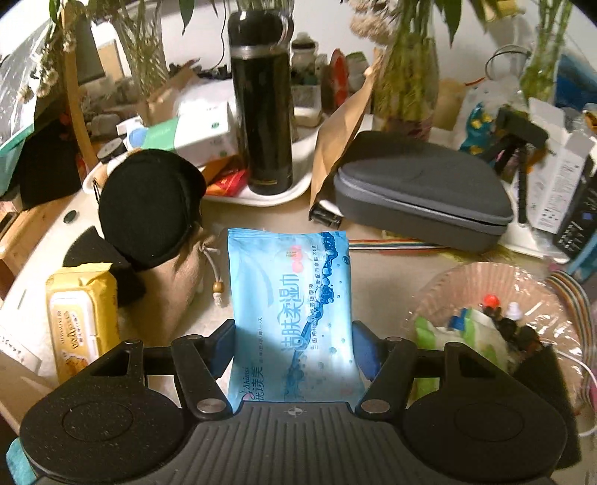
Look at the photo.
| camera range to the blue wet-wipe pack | 13.6 centimetres |
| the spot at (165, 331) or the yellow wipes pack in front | the yellow wipes pack |
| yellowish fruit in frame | no |
